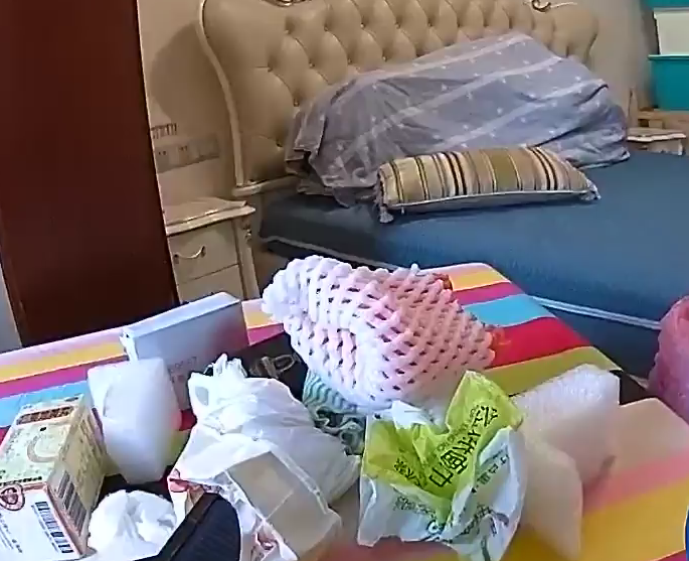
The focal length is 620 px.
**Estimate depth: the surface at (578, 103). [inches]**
83.2

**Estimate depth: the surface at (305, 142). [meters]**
1.928

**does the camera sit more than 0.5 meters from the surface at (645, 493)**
No.

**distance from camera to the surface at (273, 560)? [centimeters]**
25.4

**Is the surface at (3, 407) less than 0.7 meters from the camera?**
Yes.

